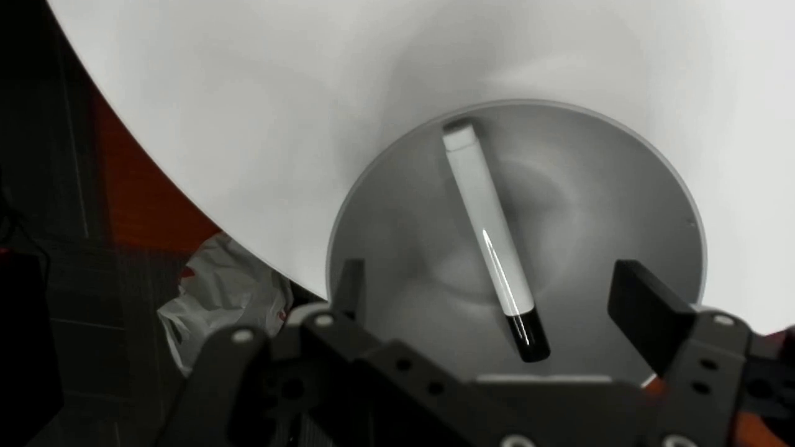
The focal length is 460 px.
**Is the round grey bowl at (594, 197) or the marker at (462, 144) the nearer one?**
the marker

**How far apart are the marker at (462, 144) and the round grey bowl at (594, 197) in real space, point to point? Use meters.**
around 0.09m

